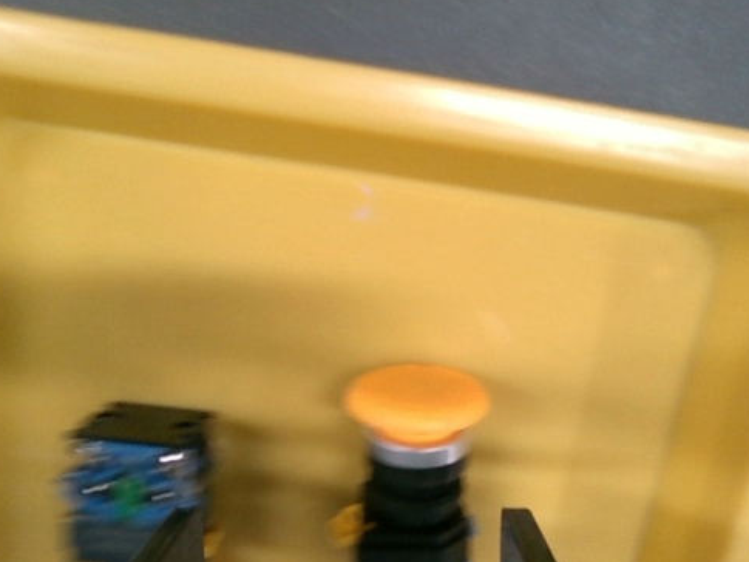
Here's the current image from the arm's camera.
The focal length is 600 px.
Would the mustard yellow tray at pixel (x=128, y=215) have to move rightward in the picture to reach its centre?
yes
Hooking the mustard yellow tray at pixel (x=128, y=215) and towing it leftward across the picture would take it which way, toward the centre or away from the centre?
away from the centre
